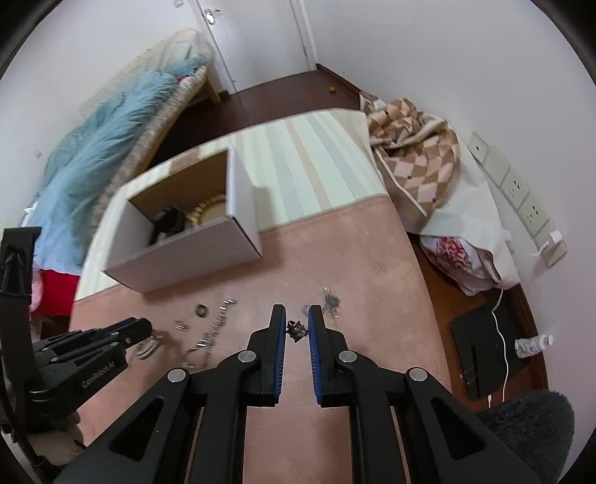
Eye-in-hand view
ok so the surface at <139, 308> and the surface at <382, 269>, which one is further away from the camera in this shot Answer: The surface at <139, 308>.
For the log: distance between the surface at <139, 308> and the surface at <362, 337>? Give it in mm. Answer: About 266 millimeters.
Depth reading at the surface at <363, 287>? Give it in mm. Answer: About 196 millimeters.
Calculate the distance from the surface at <363, 287> to the surface at <186, 258>. Give it in mm. Answer: About 169 millimeters.
What's the distance to the surface at <362, 337> from the camera position? Give it in mm. Answer: About 174 millimeters.
The surface at <404, 126> is how far from the surface at <382, 269>? Give it in mm. Answer: About 613 millimeters.
